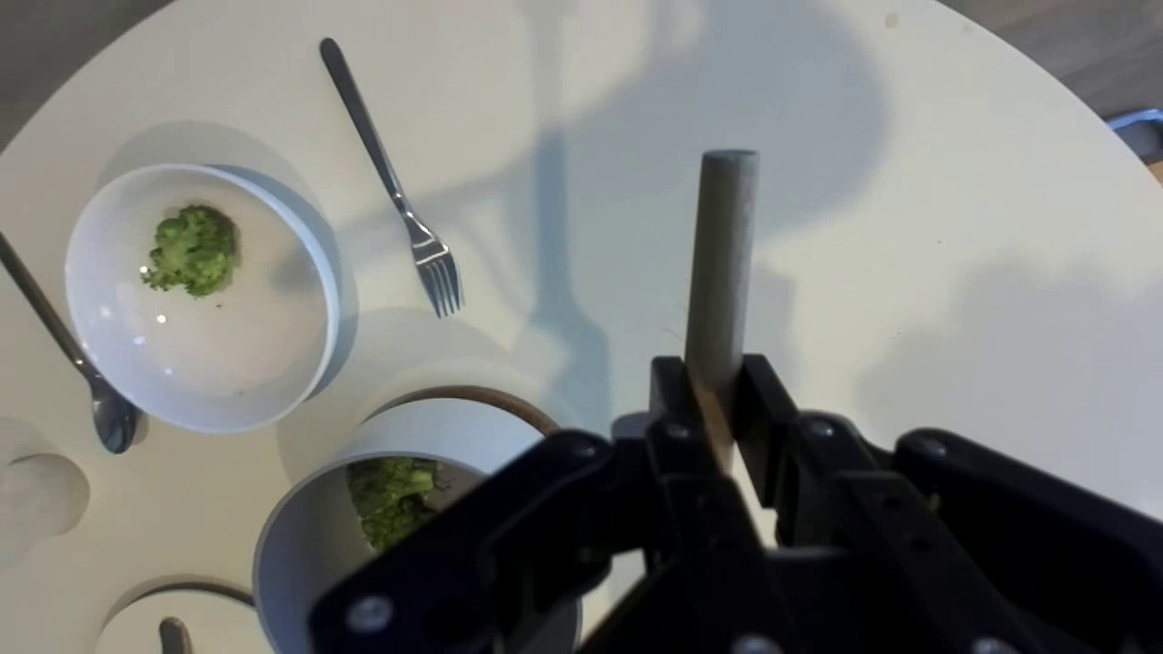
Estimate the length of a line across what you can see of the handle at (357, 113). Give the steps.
Physical size ≈ 12.3 cm
Endpoints: (324, 38), (404, 216)
Size in pixels = √((404 − 324)² + (216 − 38)²) = 195 px
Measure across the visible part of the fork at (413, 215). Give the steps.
Physical size ≈ 19.2 cm
Endpoints: (336, 42), (456, 311)
Size in pixels = √((456 − 336)² + (311 − 42)²) = 295 px
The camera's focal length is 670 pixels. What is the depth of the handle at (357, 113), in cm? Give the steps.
Distance = focal length × physical size / size in pixels = 670 × 12.3 / 195 = 42.3 cm
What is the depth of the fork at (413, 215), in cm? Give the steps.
Distance = focal length × physical size / size in pixels = 670 × 19.2 / 295 = 43.6 cm
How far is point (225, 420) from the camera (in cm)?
45.8
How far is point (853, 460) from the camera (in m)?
0.12
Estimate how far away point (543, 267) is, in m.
0.46
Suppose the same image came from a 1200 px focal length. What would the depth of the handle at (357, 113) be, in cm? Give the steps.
Distance = focal length × physical size / size in pixels = 1200 × 12.3 / 195 = 75.7 cm
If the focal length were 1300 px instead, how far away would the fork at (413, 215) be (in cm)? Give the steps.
Distance = focal length × physical size / size in pixels = 1300 × 19.2 / 295 = 84.6 cm
